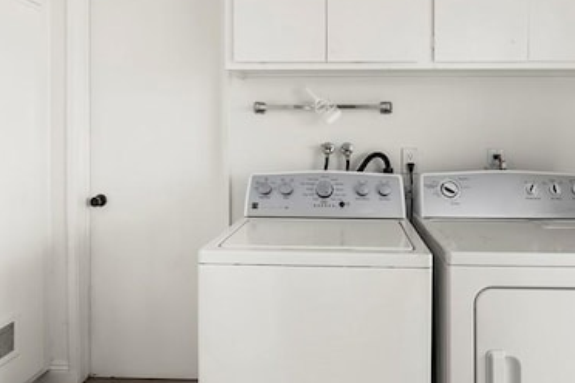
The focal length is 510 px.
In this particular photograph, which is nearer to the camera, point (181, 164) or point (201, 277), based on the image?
point (201, 277)

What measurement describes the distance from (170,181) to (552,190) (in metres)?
1.72

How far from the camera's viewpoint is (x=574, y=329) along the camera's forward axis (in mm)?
1239

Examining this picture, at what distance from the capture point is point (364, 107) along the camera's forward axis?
2.23 metres

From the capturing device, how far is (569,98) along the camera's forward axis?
2147 mm

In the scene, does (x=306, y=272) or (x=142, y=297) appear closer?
(x=306, y=272)

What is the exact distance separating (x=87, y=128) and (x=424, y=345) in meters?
1.94

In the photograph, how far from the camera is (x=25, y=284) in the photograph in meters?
2.36

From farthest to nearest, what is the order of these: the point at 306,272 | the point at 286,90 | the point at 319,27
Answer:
the point at 286,90
the point at 319,27
the point at 306,272

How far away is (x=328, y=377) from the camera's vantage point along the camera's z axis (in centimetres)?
134

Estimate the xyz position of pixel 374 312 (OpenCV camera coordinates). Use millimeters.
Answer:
(227, 309, 1311)

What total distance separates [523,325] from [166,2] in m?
2.10

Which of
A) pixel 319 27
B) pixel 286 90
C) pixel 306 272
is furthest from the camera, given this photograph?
pixel 286 90

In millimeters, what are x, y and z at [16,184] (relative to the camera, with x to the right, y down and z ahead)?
(-1152, -37, 2286)

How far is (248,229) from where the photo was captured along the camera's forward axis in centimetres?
170

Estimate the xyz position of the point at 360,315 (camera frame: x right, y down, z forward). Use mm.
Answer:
(192, 318, 1318)

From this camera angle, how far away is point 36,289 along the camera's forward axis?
2.45 metres

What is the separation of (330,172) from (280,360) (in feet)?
2.97

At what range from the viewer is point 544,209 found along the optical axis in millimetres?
1907

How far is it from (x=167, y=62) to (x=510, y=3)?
1.57 m

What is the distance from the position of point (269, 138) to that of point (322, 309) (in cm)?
114

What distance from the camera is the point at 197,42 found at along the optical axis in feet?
8.05
